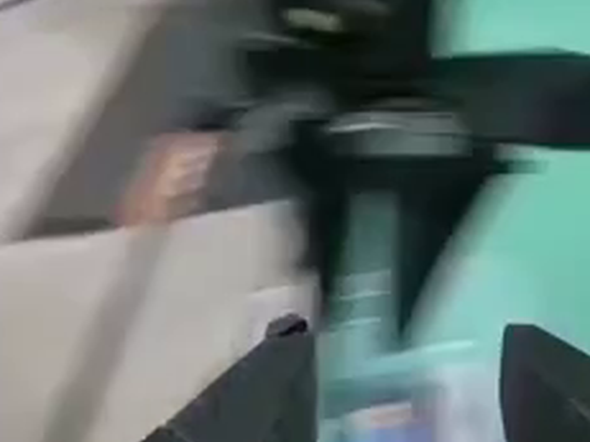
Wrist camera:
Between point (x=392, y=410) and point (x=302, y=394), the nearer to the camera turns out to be point (x=302, y=394).
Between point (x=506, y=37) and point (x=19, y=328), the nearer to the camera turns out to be point (x=506, y=37).
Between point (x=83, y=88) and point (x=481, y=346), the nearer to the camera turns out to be point (x=481, y=346).
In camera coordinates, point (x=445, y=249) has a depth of 283 millimeters.
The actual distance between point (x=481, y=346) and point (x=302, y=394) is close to 355 millimeters.
